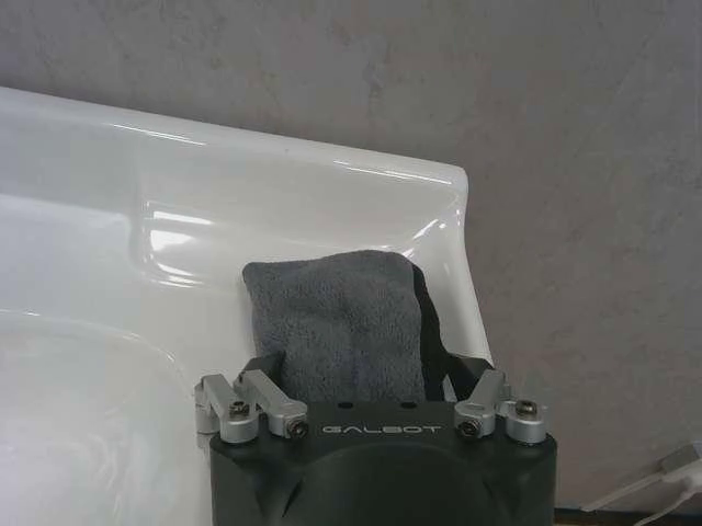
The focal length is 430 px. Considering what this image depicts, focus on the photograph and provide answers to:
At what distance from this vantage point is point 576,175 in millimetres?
323

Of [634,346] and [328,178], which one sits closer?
[328,178]

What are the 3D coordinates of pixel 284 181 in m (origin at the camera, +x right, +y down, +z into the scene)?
(-0.040, -0.056, 0.281)

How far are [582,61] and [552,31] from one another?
0.102ft

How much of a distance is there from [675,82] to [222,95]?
29.3 centimetres

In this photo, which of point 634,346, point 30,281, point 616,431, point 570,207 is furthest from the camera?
point 616,431

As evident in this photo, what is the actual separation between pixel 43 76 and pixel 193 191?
115 millimetres

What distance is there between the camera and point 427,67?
0.869ft

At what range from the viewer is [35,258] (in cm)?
26.6

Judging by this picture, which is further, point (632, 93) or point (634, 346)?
point (634, 346)

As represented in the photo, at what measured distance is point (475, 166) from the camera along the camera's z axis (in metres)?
0.316

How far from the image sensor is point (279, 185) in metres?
0.282

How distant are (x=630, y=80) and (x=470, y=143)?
105mm

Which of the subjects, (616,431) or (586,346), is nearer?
(586,346)

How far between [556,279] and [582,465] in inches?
19.57

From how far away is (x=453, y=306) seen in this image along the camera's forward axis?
25.1 cm

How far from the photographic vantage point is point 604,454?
68.4cm

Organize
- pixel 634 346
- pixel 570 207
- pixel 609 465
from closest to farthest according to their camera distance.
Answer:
pixel 570 207 → pixel 634 346 → pixel 609 465

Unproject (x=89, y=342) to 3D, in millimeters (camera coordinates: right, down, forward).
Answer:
(-148, 45, 243)

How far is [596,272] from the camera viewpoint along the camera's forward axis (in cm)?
39.6

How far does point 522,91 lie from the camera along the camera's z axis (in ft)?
0.907

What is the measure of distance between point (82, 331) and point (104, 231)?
0.252 feet

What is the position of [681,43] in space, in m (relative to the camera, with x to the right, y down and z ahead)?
(0.203, -0.135, 0.255)
